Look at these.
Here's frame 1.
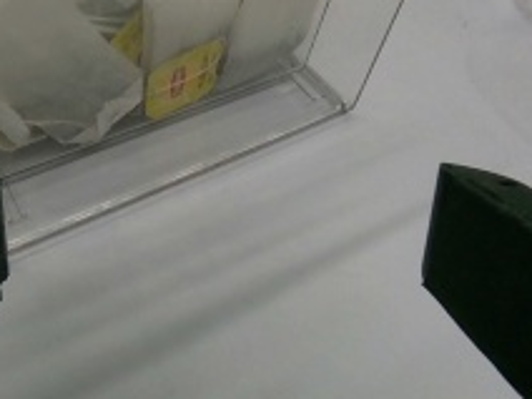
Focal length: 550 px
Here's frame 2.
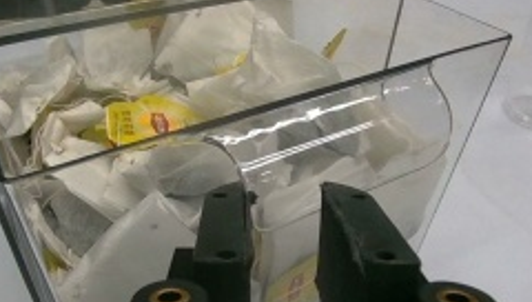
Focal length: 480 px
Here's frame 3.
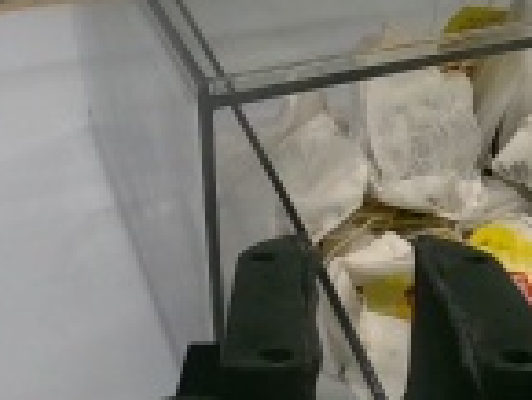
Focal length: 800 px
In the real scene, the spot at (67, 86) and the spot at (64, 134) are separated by 1.5 in, point to point.
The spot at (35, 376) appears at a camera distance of 8.8 in.
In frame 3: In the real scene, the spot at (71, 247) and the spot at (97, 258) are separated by 0.4 in, point to point.
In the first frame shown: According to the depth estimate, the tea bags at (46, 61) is 6.1 in from the camera.
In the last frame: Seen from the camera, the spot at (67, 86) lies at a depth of 13.9 in.
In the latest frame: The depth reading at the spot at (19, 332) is 9.3 in.
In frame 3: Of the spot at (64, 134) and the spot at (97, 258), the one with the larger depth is the spot at (64, 134).
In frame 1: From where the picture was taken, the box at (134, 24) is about 6.8 in away.
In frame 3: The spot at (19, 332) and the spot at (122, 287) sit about 1.3 in from each other.
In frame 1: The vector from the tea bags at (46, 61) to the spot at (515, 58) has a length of 9.1 in.
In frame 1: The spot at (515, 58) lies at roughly 11.4 in from the camera.
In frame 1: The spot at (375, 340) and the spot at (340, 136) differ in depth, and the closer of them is the spot at (375, 340).
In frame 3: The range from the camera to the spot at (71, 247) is 10.5 in.
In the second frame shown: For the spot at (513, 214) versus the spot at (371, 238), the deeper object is the spot at (513, 214).
